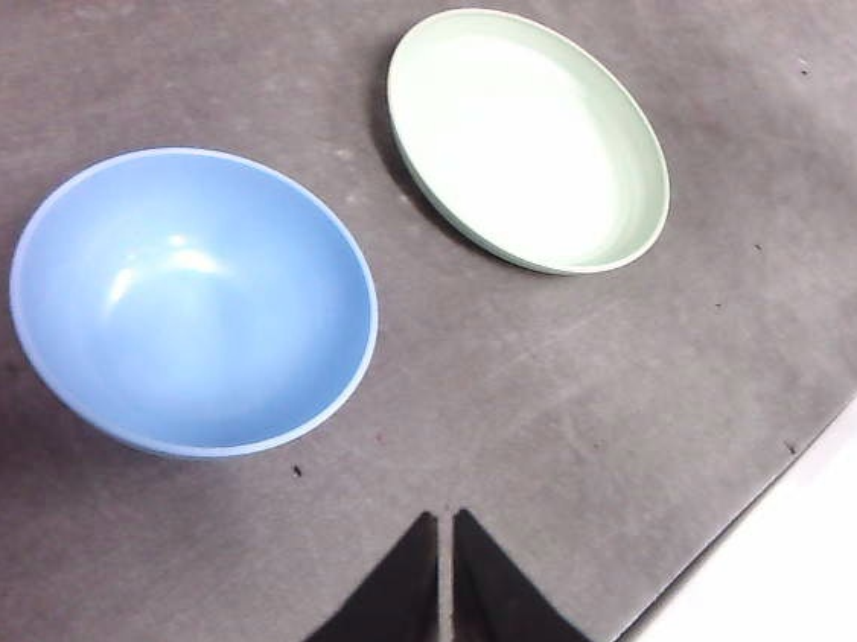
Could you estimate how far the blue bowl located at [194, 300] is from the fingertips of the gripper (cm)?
23.1
